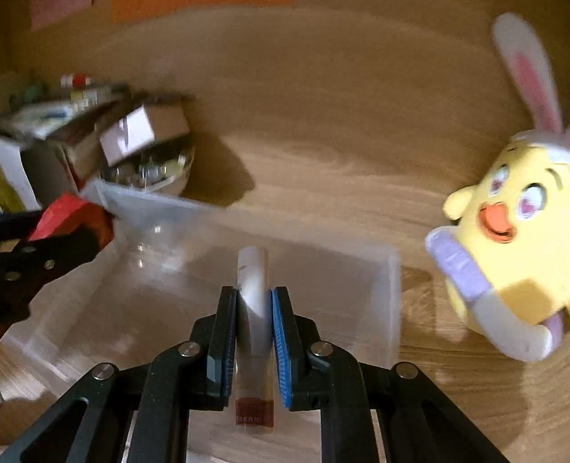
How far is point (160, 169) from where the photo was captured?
0.827ft

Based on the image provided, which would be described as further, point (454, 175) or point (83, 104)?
point (454, 175)

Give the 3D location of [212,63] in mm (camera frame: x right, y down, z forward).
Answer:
(-67, -169, 235)

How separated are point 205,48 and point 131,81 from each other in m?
0.11

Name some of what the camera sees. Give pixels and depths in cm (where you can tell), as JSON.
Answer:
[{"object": "clear bin", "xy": [389, 289]}, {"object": "slim tube", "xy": [254, 289], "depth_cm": 11.4}]

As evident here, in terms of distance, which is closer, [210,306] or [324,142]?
[210,306]

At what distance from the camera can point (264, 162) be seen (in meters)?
0.30

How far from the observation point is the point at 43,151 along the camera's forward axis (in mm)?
188

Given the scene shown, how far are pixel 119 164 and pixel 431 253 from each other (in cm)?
31.3

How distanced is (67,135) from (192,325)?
0.22 m

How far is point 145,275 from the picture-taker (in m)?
0.23

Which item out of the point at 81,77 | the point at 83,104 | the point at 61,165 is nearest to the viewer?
the point at 83,104

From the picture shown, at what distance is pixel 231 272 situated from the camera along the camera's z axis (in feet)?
0.76

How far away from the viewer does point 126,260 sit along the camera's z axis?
0.792 feet

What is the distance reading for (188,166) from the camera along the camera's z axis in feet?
0.88

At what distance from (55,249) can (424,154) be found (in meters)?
0.31

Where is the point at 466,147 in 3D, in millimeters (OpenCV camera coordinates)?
(188, -84, 231)

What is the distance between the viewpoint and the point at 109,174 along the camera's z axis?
250 mm
